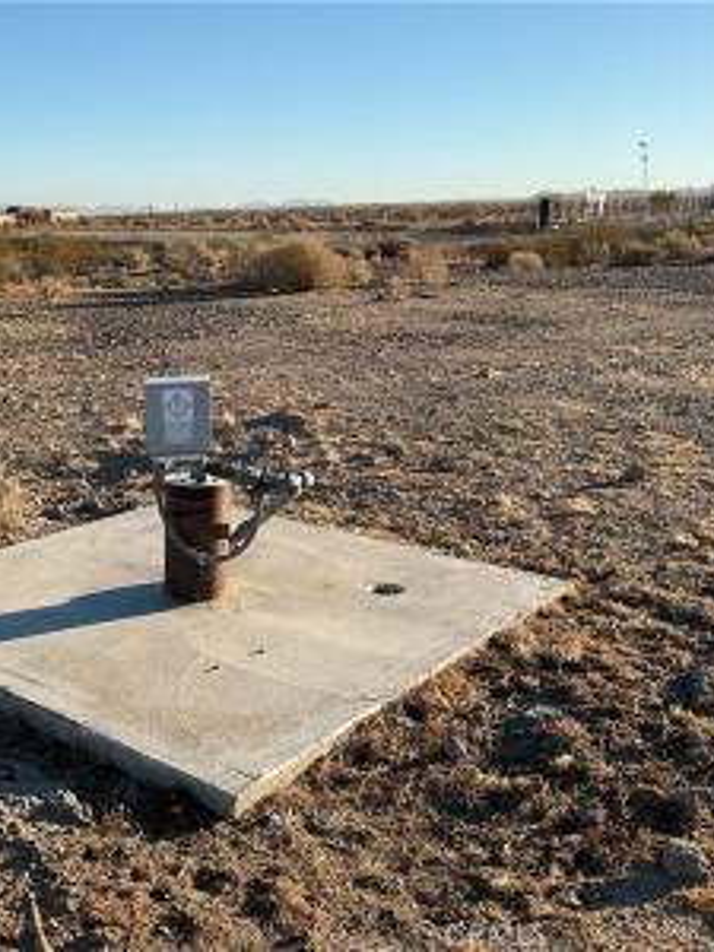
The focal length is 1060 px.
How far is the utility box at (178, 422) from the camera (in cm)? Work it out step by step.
Opposite edges: (177, 375), (177, 458)
Real size ≈ 28.5 cm
Apparent size = 458 - 375 = 83 px
Depth = focal length · real size / apparent size = 1060 · 28.5 / 83 = 364.0 cm
